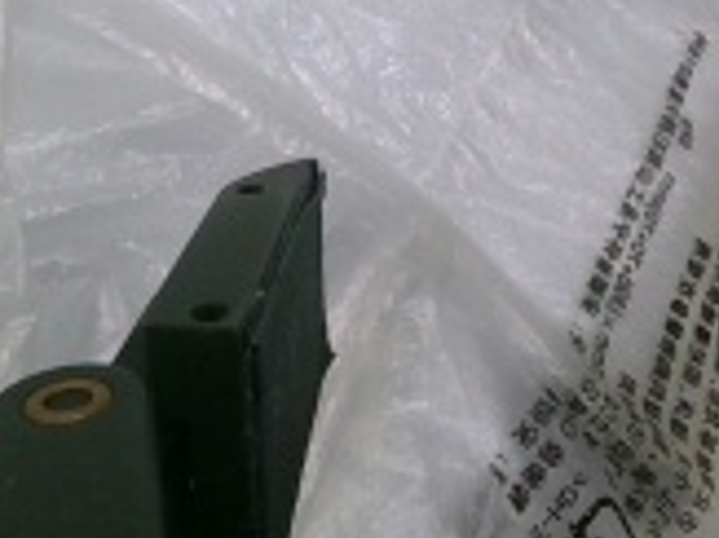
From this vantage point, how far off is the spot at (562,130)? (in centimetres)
Around 14.9 centimetres

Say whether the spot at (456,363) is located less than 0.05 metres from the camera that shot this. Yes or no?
No

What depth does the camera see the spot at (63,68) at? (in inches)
Around 4.8 inches

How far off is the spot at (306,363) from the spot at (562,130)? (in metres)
Around 0.073 metres

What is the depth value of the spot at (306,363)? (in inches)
Around 3.7 inches

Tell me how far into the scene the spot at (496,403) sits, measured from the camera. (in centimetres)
Around 13.3 centimetres

